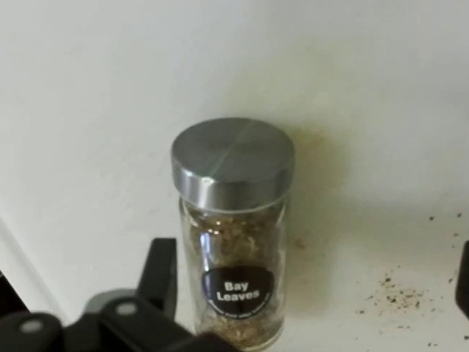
| the metal lid width estimate | 1.7 inches |
